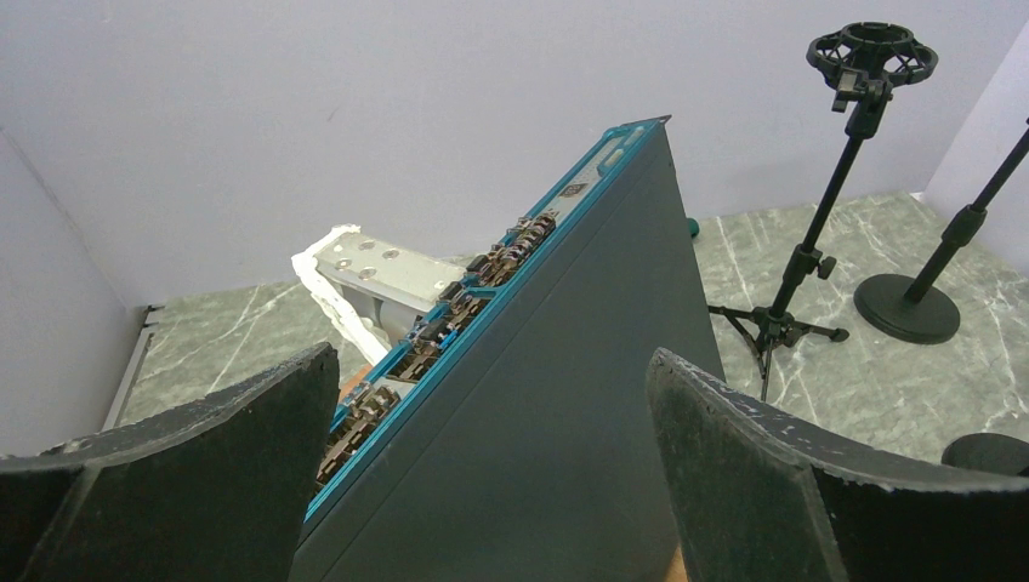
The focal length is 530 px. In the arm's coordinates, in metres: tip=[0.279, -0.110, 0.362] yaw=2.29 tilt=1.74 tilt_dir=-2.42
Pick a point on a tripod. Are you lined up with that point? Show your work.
Tripod: pixel (852, 53)
Spot straight below the gripper: (499, 554)
Error right in the picture ~ 0.279 m
Error up in the picture ~ 0.350 m
Picture right, in the arm's axes = (cos(yaw), sin(yaw)) = (cos(2.29), sin(2.29)) = (-0.659, 0.752)
Picture up, in the arm's axes = (-sin(yaw), cos(yaw)) = (-0.752, -0.659)
Move = error right * picture right + error up * picture up = 0.279 * (-0.659, 0.752) + 0.350 * (-0.752, -0.659) = (-0.447, -0.021) m
Target = tip + move = (0.279, -0.110) + (-0.447, -0.021) = (-0.168, -0.131) m
Distance to move = sqrt((-0.447)**2 + (-0.021)**2) = 0.447 m
Lined up (within 0.02 m)? 0.447 >= 0.02, so no
